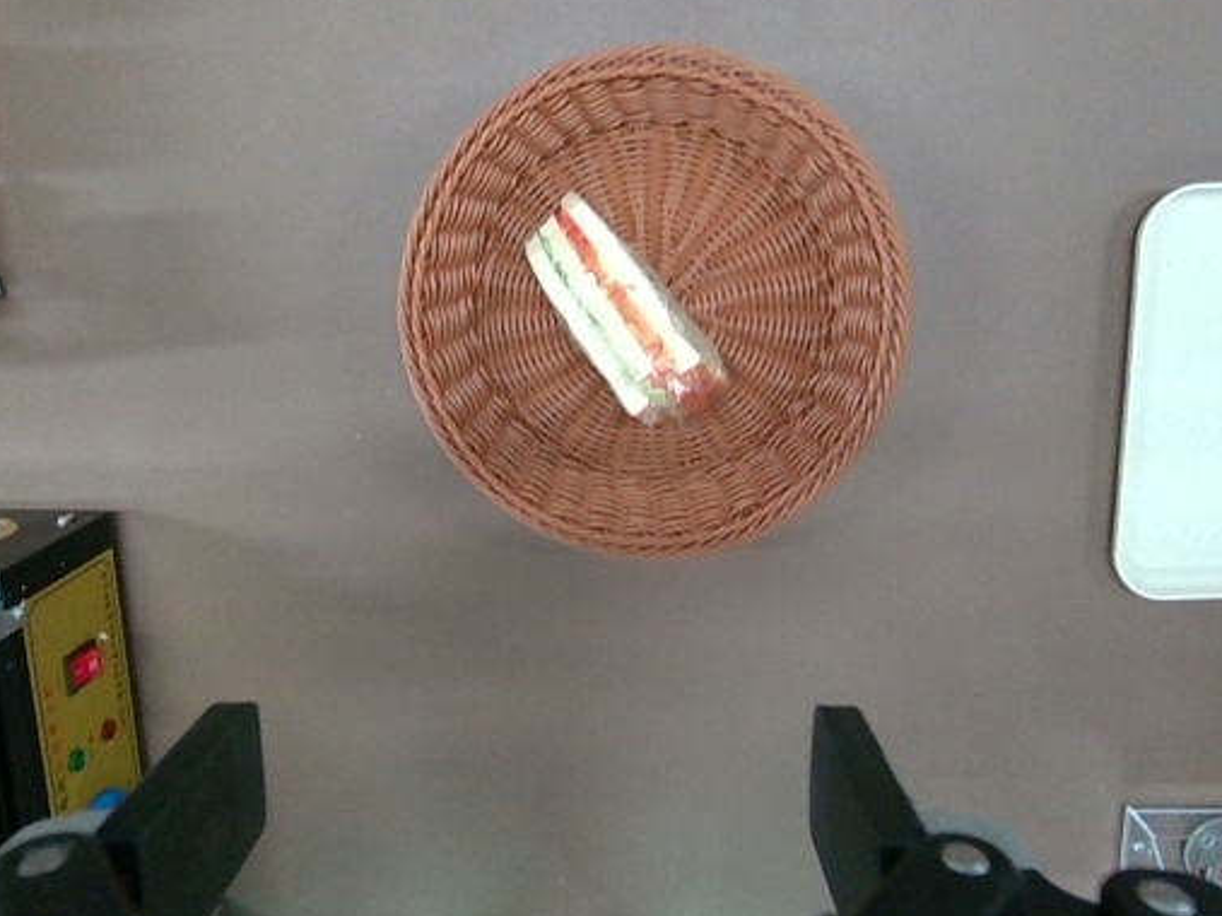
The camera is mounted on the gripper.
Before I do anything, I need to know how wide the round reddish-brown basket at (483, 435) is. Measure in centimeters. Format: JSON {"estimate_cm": 29}
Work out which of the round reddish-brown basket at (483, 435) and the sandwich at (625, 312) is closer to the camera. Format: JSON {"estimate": "sandwich"}
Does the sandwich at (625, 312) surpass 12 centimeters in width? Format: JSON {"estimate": false}
